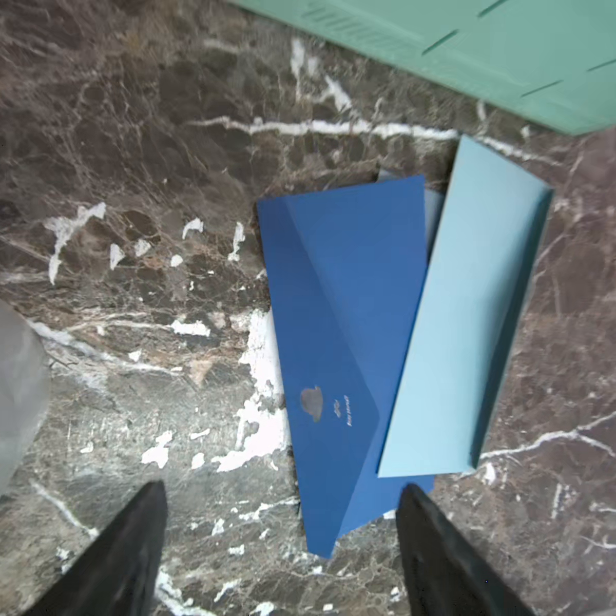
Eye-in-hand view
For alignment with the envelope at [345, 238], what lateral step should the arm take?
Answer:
Best guess: 0.038 meters right.
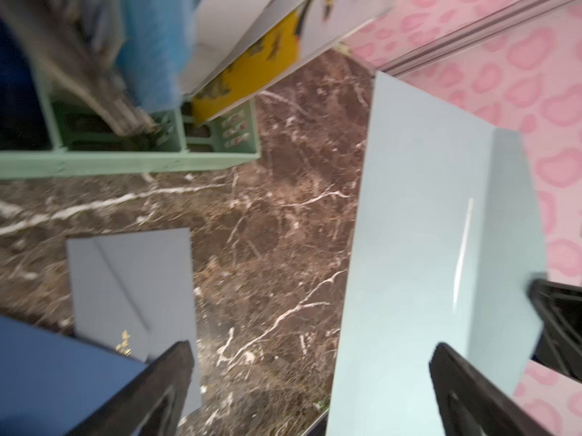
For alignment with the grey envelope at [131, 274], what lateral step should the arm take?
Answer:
Best guess: 0.194 meters left.
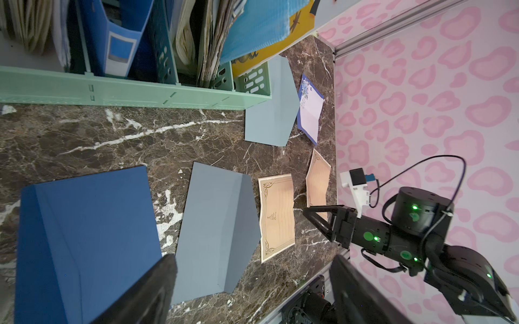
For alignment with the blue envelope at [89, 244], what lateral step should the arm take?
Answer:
Best guess: 0.209 meters left.
